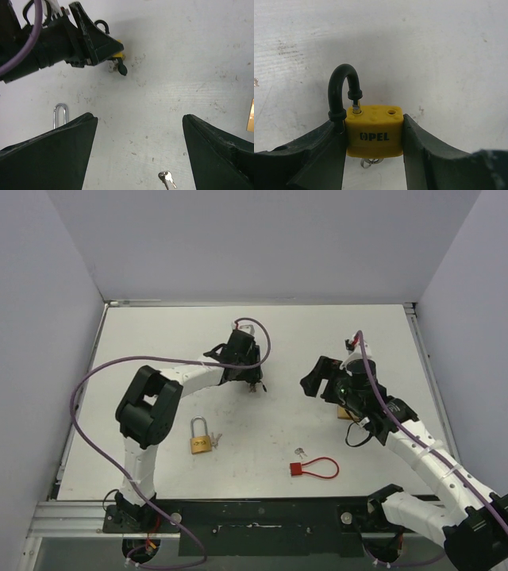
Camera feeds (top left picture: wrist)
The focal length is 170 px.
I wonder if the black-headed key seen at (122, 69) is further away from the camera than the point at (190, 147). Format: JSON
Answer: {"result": true}
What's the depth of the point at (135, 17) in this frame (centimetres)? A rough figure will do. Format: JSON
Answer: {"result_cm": 38}
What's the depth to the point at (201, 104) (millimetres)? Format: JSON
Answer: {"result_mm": 291}
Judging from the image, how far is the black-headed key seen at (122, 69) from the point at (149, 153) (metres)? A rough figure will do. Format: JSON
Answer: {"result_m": 0.18}
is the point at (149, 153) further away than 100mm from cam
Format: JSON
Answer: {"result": true}
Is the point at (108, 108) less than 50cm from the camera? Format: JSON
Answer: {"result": true}
